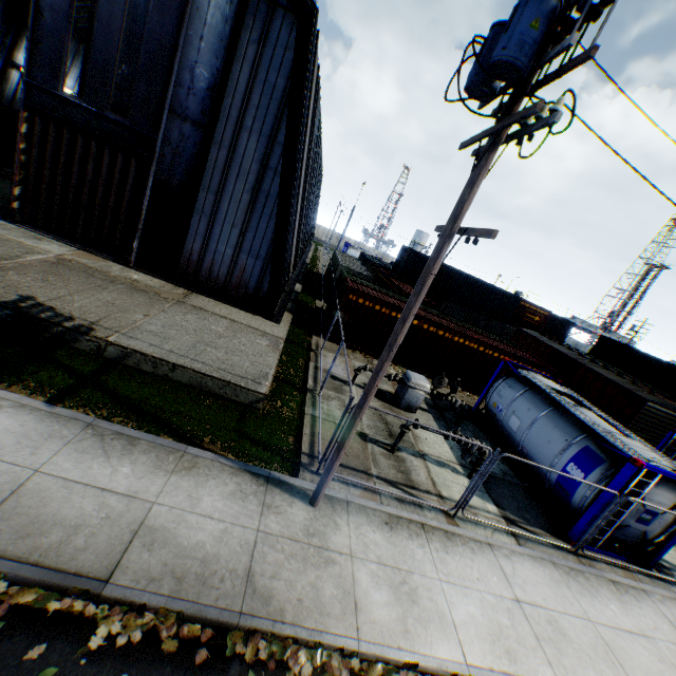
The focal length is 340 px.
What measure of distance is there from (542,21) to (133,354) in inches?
396

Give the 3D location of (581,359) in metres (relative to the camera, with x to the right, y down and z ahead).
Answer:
(17.21, 1.53, 23.89)

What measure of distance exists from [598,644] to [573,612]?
0.59 meters

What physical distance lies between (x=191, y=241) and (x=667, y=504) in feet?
58.7

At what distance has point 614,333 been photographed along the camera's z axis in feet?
248

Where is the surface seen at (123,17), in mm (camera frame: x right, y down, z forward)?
(-7169, -10692, 11273)

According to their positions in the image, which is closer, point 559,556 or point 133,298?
point 559,556

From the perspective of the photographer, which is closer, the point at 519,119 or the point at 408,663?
the point at 519,119

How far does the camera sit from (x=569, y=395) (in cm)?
1370

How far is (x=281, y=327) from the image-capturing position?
48.0 ft

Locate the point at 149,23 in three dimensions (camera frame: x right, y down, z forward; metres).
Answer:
(-6.34, -10.57, 11.37)

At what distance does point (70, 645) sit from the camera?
4.00 m

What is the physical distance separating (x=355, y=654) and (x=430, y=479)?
5.33 meters

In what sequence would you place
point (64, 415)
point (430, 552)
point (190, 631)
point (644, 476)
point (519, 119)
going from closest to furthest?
1. point (519, 119)
2. point (190, 631)
3. point (64, 415)
4. point (430, 552)
5. point (644, 476)

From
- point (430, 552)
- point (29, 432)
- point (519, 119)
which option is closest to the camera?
point (519, 119)

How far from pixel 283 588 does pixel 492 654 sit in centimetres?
379

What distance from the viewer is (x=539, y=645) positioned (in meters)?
6.25

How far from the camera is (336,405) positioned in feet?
37.5

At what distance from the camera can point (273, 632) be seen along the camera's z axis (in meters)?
4.79

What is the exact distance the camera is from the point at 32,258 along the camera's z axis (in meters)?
11.1

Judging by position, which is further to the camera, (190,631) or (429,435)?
(429,435)

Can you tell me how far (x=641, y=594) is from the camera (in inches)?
348

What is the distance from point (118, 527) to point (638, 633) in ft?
36.0
